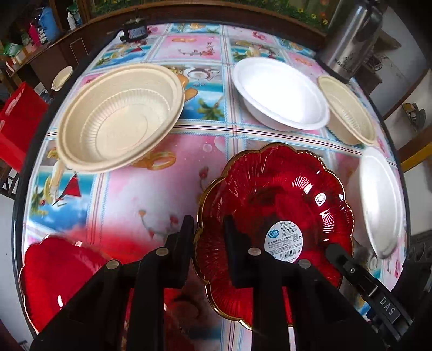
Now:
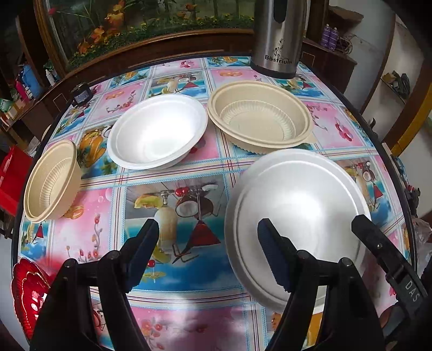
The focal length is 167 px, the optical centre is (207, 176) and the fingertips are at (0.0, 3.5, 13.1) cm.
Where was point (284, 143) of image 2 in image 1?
[368, 142]
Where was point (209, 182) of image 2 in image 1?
[319, 155]
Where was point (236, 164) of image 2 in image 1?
[331, 145]
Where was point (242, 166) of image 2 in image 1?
[334, 149]
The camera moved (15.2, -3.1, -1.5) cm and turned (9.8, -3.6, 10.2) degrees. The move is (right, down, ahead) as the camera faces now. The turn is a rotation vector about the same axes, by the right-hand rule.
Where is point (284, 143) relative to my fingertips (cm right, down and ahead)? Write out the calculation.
In image 1: (368, 142)
Lens distortion: too large to triangulate
Depth ≈ 16.1 cm
Right of the camera ≈ 8.1 cm
Down from the camera ≈ -3.5 cm
Offset = (right, down, depth) - fingertips = (8.1, -3.5, 16.1) - (0.0, 3.5, 13.1) = (8.1, -7.0, 3.0) cm
Between the fingers? no
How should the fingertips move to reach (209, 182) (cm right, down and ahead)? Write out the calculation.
In image 1: (319, 155)
Lens distortion: too large to triangulate
Depth ≈ 19.4 cm
Right of the camera = (x - centre x) × depth / focal length = (209 - 207) × 19.4 / 167 = 0.2 cm
Down from the camera = (y - centre y) × depth / focal length = (182 - 176) × 19.4 / 167 = 0.7 cm
Offset = (right, down, depth) - fingertips = (0.2, 0.7, 19.4) - (0.0, 3.5, 13.1) = (0.2, -2.8, 6.3) cm
Between the fingers? no
